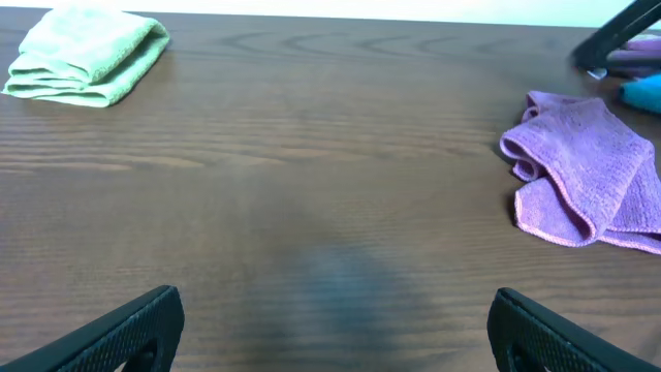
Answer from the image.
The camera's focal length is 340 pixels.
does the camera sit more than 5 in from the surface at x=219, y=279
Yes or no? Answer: Yes
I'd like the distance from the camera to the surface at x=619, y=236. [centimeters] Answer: Approx. 28.6 cm
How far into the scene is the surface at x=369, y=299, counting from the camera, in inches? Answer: Approx. 9.2 in
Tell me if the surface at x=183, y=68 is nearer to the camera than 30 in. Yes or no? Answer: Yes
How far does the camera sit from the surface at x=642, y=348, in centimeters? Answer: Approx. 22.7 cm
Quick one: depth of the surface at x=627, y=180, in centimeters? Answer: Approx. 29.1 cm
